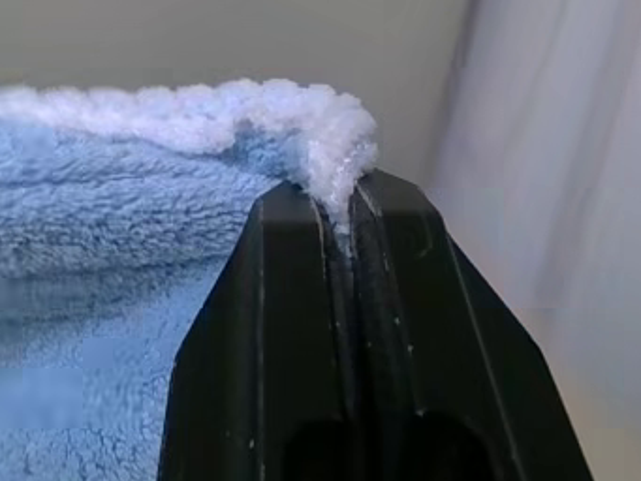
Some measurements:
**Estimate the distance from the camera to point (130, 269). (Unit: inches) Just the number.**
4.0

**Can you measure point (538, 406) to point (296, 367) in inches? Just the number.**
0.8

**Distance from camera to point (147, 196): does it exceed 6 in? Return a boolean.**
False

**Please estimate how far point (431, 341) lies from point (324, 297). (Unit: inches) Just the number.**
0.4

